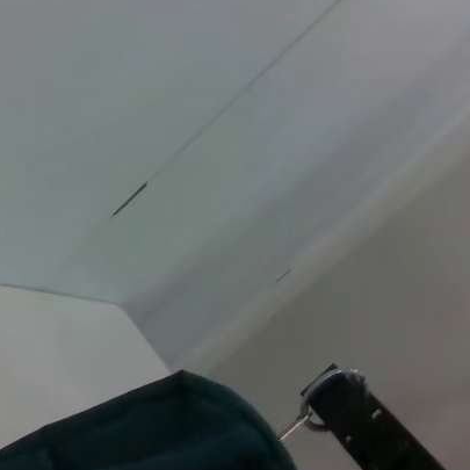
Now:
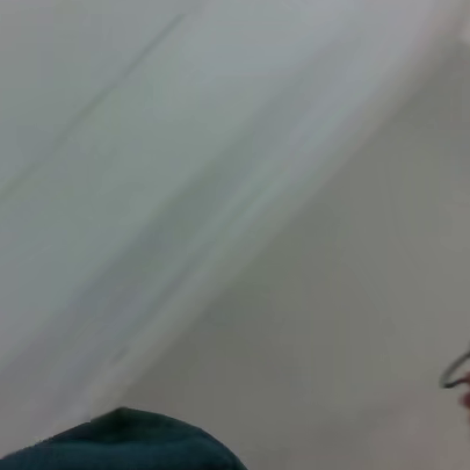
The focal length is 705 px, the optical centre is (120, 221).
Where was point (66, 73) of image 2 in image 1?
[261, 25]
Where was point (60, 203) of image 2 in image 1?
[240, 144]
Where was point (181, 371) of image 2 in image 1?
[339, 297]
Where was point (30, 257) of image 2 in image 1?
[208, 192]
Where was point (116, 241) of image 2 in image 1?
[289, 176]
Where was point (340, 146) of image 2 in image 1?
out of view
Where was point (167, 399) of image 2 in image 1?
[323, 323]
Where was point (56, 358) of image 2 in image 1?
[220, 280]
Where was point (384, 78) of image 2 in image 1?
out of view
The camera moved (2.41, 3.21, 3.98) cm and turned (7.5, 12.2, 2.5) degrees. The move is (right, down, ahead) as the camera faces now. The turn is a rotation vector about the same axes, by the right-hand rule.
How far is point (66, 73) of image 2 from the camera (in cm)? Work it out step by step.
In image 1: (261, 25)
Lens distortion: small
Corrected for the turn = (261, 25) rotated by (-7.5, -12.2, -2.5) degrees = (101, 122)
Parallax in y = 122 - 73 = 49 px
Pixels from centre = 122 - 221 = -99 px
Depth = (focal length · move down - pixels from centre · move ahead) / parallax = (705 · 3.21 - (-99) · 3.98) / 49 = (2263.05 - (-394.02)) / 49 = 2657.07 / 49 = 54.2 cm
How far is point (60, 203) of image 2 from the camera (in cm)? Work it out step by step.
In image 1: (240, 144)
Lens distortion: small
Corrected for the turn = (240, 144) rotated by (-7.5, -12.2, -2.5) degrees = (87, 235)
Parallax in y = 235 - 203 = 32 px
Pixels from centre = 235 - 221 = 14 px
Depth = (focal length · move down - pixels from centre · move ahead) / parallax = (705 · 3.21 - 14 · 3.98) / 32 = (2263.05 - 55.72) / 32 = 2207.33 / 32 = 69.0 cm
